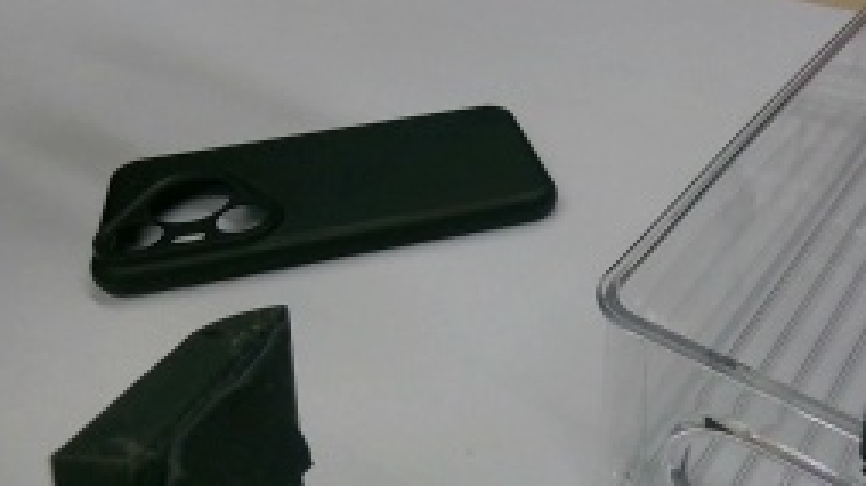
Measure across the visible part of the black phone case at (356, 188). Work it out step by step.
True size ≈ 16.1 cm
Endpoints: (97, 234), (535, 157)
Size in pixels = sqrt((535 - 97)^2 + (234 - 157)^2) = 445 px
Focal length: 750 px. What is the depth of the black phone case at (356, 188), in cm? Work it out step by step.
Depth = focal length * true size / size in pixels = 750 * 16.1 / 445 = 27.1 cm
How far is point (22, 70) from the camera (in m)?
0.381
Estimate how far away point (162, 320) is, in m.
0.242
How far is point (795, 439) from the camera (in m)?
0.124
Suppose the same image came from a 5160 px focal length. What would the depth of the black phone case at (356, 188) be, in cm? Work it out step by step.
Depth = focal length * true size / size in pixels = 5160 * 16.1 / 445 = 186.7 cm
